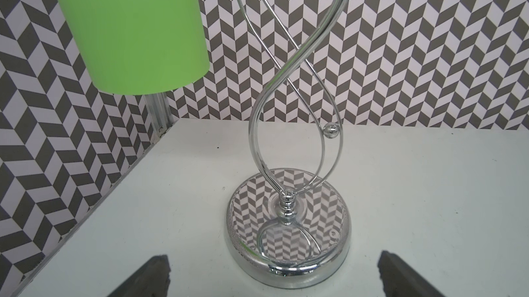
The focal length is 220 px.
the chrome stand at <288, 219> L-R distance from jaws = Right: 3.0 centimeters
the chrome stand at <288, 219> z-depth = 25.1 centimeters
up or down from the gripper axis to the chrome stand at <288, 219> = Down
